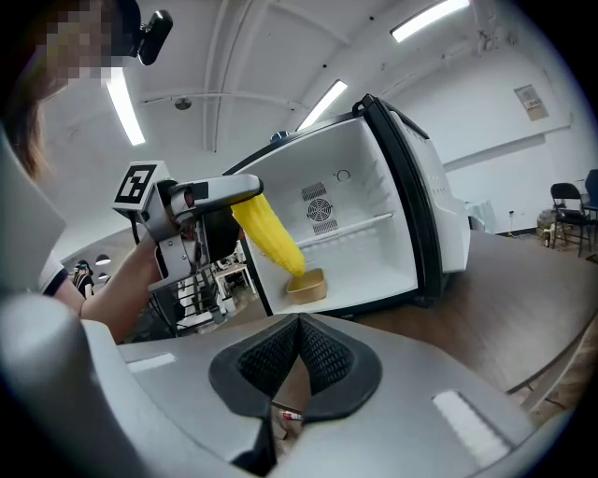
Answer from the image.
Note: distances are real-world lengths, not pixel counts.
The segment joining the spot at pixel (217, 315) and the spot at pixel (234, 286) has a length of 186.2 cm.
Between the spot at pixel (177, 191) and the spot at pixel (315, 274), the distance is 47.7 cm.
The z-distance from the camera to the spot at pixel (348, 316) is 32.4 cm.
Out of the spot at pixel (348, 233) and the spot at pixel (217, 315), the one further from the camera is the spot at pixel (217, 315).
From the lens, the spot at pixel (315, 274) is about 51.9 cm away.
